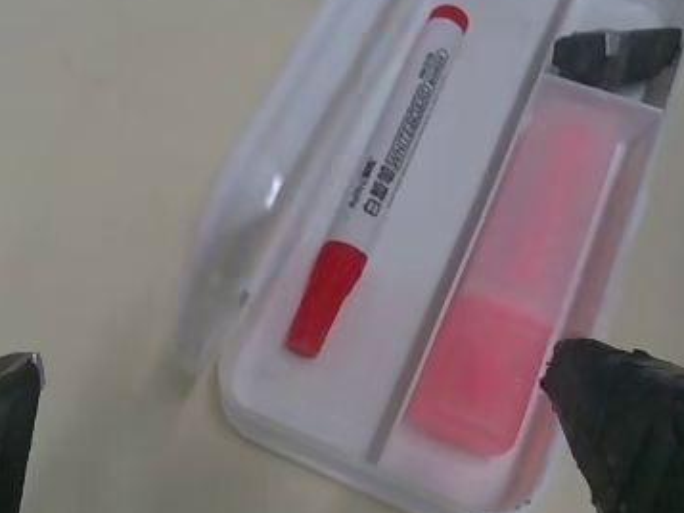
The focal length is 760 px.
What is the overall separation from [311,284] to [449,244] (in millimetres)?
45

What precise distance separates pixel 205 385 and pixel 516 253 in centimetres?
9.4

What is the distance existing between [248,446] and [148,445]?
0.089 ft

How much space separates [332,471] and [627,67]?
15.4 cm

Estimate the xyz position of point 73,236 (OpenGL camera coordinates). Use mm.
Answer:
(-83, 6, -227)

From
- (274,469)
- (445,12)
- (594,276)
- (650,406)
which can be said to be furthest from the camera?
(445,12)

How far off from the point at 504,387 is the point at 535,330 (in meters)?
0.019

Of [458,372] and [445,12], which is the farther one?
[445,12]

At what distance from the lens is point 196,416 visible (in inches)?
7.95

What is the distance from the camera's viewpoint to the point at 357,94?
24.2 centimetres

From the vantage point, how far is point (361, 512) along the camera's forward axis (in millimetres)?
193

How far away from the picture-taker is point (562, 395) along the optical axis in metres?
0.106

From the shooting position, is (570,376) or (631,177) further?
(631,177)

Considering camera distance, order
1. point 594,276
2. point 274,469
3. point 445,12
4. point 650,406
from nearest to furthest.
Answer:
point 650,406 → point 274,469 → point 594,276 → point 445,12

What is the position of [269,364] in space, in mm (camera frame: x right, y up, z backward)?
(-20, -30, -206)

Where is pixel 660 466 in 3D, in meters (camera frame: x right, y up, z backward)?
(0.032, -0.022, -0.081)

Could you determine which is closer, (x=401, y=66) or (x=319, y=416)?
(x=319, y=416)

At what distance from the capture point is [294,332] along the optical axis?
20.8cm

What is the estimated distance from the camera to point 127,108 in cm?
25.1

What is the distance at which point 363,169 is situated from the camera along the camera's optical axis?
0.230 metres

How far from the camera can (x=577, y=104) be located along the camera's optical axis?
248 millimetres

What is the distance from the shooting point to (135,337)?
21.2 centimetres

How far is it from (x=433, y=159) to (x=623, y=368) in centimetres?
15.8
